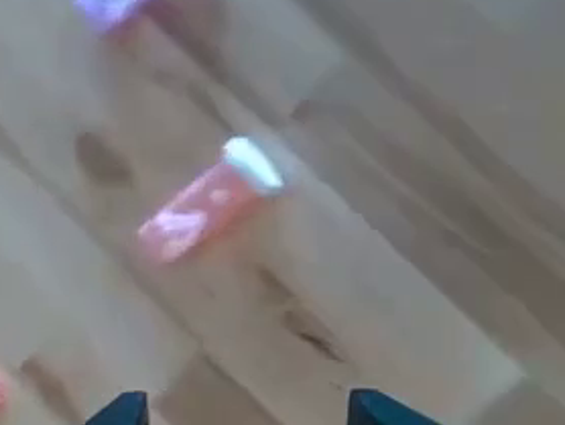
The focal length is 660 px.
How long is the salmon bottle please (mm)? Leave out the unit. 72
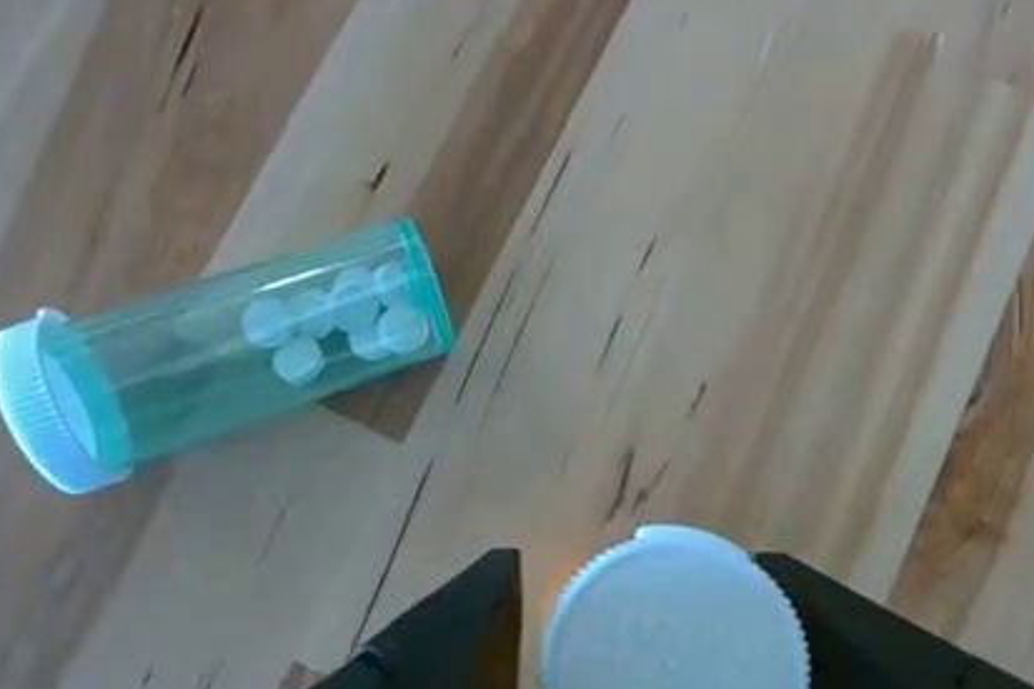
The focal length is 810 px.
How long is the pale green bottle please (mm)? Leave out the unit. 65
